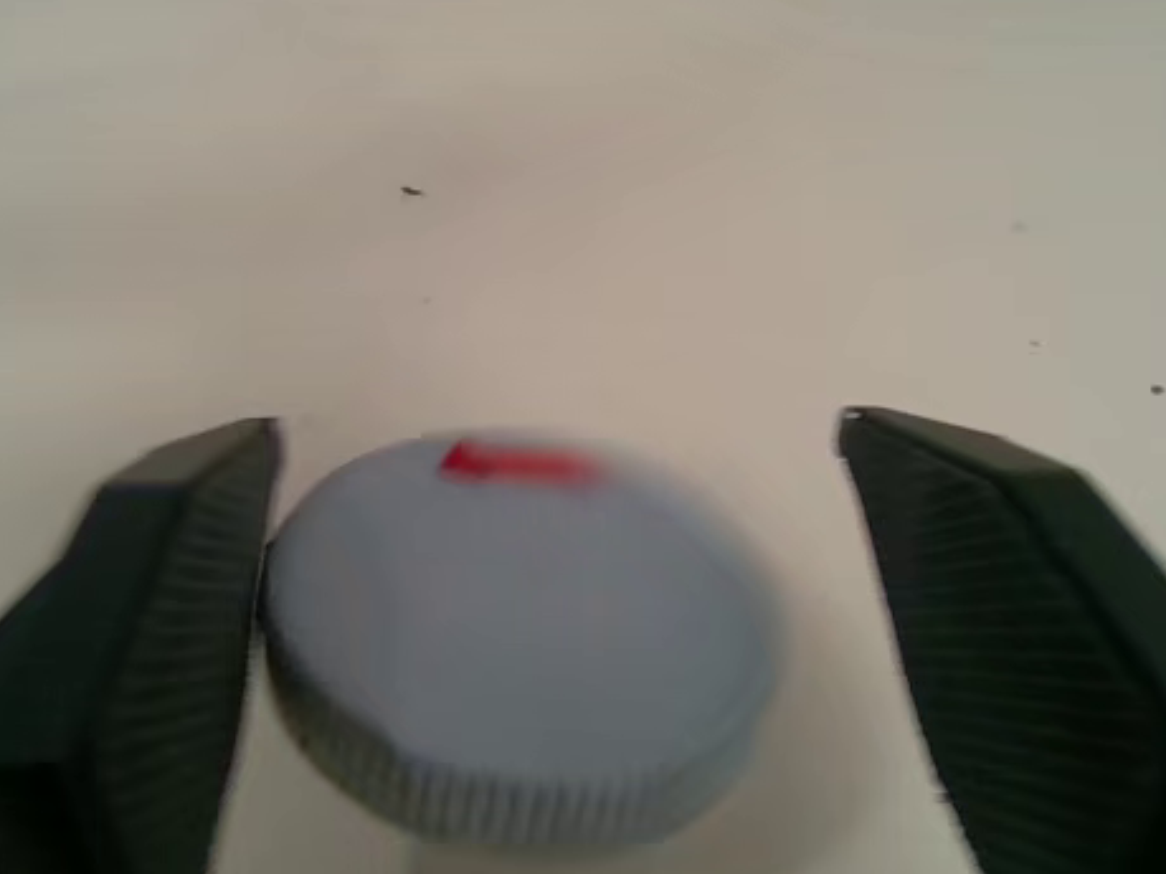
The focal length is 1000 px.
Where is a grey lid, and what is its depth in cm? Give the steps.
Position in the image: (518, 637)
Opposite edges: (267, 643), (776, 643)
Size in the image = 776 - 267 = 509 px
True size ≈ 4.4 cm
Distance from the camera = focal length × true size / size in the image = 1000 × 4.4 / 509 = 8.6 cm
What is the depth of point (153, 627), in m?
0.065
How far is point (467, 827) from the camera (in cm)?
7.4
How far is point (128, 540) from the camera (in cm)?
7.0
